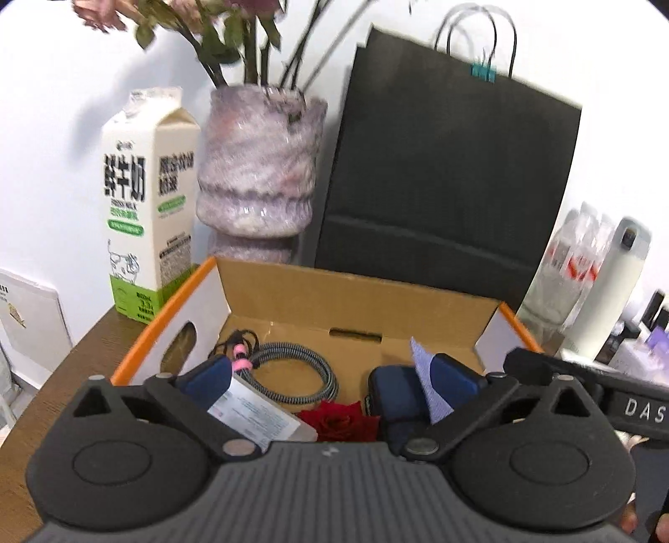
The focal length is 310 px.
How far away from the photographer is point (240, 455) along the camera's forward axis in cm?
5.6

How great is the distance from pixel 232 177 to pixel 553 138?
0.336 metres

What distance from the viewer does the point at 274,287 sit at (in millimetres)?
319

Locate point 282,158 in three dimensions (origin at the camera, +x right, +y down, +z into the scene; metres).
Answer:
(-0.046, -0.112, 0.274)

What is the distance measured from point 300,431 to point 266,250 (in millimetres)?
217

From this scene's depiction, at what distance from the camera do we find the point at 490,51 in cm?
29.8

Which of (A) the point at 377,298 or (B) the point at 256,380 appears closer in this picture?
(B) the point at 256,380

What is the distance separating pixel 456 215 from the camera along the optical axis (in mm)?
303

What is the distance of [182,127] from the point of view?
232mm

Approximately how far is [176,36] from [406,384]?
1.722ft

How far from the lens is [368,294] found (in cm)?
32.3

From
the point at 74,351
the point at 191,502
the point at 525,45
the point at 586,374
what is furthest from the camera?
the point at 525,45

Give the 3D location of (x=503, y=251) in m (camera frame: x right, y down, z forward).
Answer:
(0.191, -0.031, 0.310)

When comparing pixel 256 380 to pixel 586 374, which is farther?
pixel 256 380

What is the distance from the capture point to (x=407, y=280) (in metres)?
0.332

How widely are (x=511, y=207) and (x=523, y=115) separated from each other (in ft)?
0.340

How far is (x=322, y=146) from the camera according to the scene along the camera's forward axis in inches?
14.31

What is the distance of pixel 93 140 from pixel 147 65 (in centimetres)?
15.6

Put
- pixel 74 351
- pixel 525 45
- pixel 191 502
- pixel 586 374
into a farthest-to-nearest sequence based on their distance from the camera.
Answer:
pixel 525 45 → pixel 74 351 → pixel 586 374 → pixel 191 502

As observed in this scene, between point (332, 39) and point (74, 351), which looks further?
point (332, 39)

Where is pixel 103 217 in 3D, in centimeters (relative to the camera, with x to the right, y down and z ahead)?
(-22.1, -6.0, 23.9)

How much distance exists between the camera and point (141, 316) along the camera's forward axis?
282mm

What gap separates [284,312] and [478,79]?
32.7 centimetres
